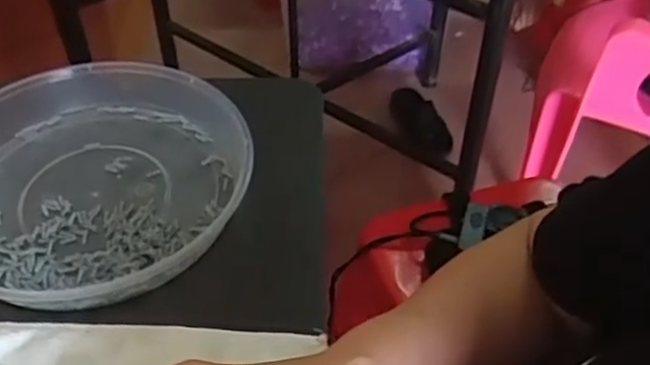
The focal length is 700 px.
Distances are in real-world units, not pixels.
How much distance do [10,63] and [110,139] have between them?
1088mm

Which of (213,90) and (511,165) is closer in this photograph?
(213,90)

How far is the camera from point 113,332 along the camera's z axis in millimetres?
429

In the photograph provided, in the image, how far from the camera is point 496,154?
1.957m

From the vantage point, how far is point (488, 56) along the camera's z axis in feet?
3.844

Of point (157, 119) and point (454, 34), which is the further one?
point (454, 34)

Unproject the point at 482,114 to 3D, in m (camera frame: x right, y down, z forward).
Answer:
(0.266, -0.115, 1.199)

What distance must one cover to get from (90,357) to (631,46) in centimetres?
104.5

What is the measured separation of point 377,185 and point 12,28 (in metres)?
0.906

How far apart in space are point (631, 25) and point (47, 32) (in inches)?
43.81

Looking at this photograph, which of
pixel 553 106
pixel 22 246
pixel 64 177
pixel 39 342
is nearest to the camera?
pixel 39 342

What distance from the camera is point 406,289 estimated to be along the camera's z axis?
820mm

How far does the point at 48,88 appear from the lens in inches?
22.34

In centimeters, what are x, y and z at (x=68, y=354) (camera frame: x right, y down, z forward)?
(-15.5, 10.4, 41.4)

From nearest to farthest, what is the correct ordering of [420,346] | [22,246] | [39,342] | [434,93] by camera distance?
[420,346]
[39,342]
[22,246]
[434,93]

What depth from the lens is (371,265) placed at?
85.0 centimetres

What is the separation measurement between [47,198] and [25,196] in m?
0.017

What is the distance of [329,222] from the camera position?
175.1 cm

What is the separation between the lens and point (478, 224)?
80.2 cm

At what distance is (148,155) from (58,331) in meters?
0.171

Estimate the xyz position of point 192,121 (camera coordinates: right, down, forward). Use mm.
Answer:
(-108, -50, 572)

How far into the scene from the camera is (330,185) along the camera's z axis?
1723mm

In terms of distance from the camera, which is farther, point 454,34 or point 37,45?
point 454,34
